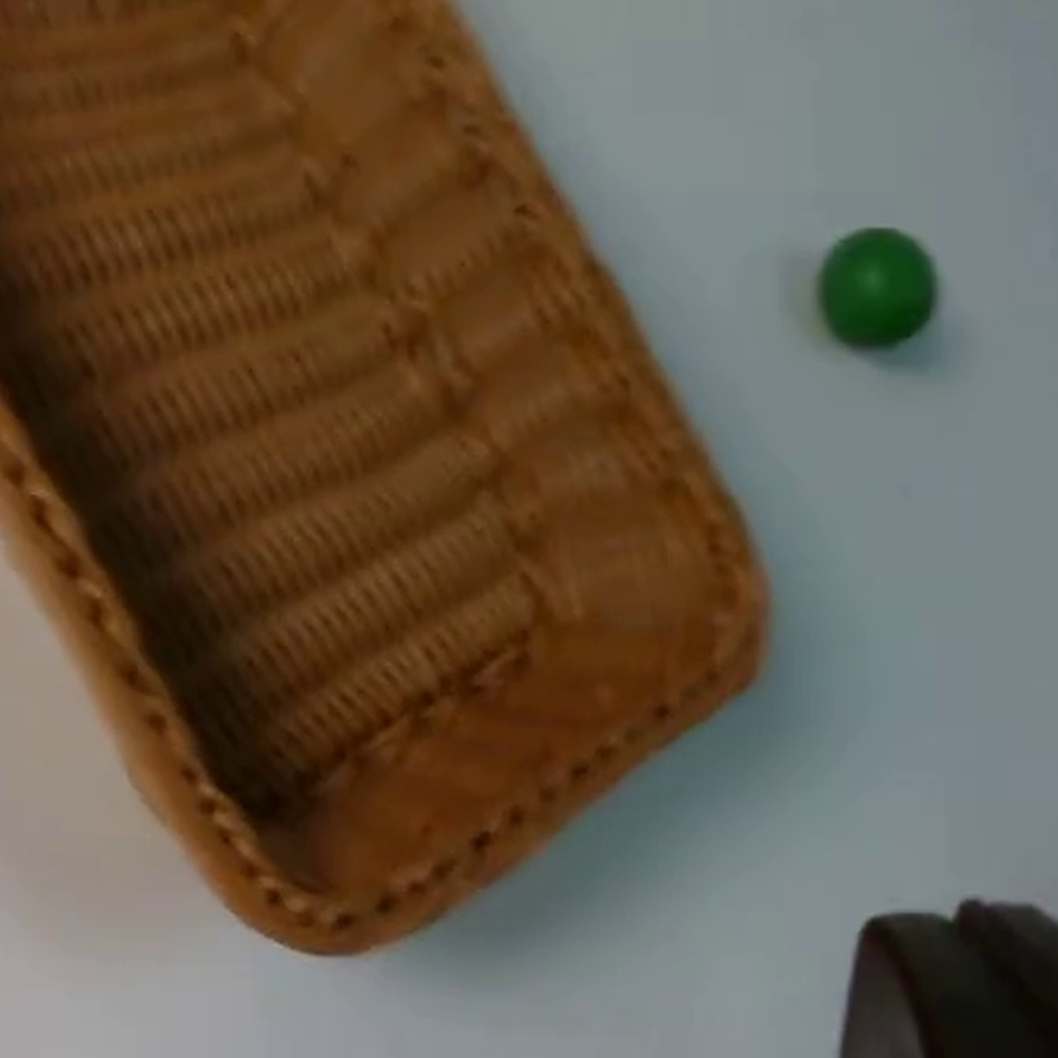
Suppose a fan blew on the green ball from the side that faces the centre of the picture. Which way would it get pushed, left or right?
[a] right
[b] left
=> a
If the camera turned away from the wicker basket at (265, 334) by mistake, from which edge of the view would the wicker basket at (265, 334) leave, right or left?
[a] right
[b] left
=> b
